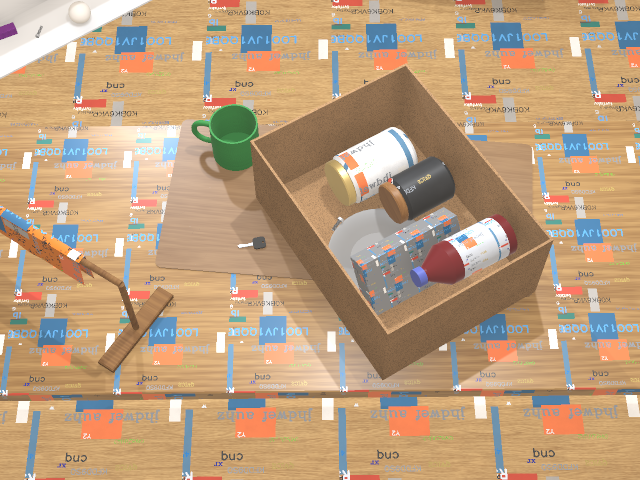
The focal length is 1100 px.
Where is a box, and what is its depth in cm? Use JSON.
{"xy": [399, 259], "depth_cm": 171.8}
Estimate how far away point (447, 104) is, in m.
3.181
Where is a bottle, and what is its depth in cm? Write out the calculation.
Position in the image: (467, 252)
Opposite edges: (412, 280), (512, 230)
Span in the image = √((512 - 412)² + (280 - 230)²) = 112 px
Real span ≈ 17.8 cm
Depth = focal length · real span / span in the image = 1100 · 17.8 / 112 = 174.8 cm
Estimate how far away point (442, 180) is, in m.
1.807
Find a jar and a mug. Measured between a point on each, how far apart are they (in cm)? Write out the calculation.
Jar: at (369, 165), depth ≈ 183.0 cm
Mug: at (230, 130), depth ≈ 196.2 cm
Gap in the image plane ≈ 25.2 cm
Depth gap = 196.2 - 183.0 = 13.2 cm
Distance = √(gap in the image plane² + depth gap²) = √(25.2² + 13.2²) = 28.4 cm
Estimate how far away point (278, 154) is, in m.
1.828
